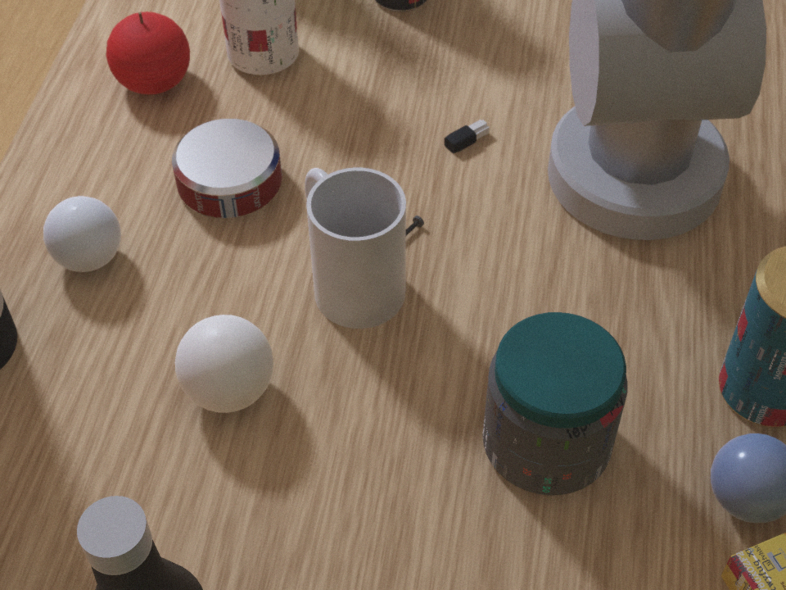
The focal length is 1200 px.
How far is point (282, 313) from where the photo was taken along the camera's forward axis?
2.920ft

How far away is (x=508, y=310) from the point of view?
89.1cm

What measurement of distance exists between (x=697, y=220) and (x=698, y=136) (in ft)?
0.24

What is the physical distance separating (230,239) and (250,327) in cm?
14.5

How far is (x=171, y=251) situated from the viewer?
92.8 cm

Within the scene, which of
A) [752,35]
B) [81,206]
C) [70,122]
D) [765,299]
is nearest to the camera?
[765,299]

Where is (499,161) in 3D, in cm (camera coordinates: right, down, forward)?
(8.8, -11.0, 98.8)

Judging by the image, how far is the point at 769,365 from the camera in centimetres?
77.4

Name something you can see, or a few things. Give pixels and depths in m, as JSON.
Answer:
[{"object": "can", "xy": [227, 168], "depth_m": 0.935}, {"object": "plug", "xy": [466, 136], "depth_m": 0.990}]

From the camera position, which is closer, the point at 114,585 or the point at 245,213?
the point at 114,585

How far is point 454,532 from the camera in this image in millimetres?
777

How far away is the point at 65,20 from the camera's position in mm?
2335

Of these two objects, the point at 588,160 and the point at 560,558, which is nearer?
the point at 560,558

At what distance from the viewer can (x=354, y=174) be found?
0.85m

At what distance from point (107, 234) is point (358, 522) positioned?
0.946ft

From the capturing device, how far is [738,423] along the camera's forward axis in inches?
32.60

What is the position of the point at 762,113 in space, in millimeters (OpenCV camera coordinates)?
(315, -155, 1022)

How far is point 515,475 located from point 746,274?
0.869 ft
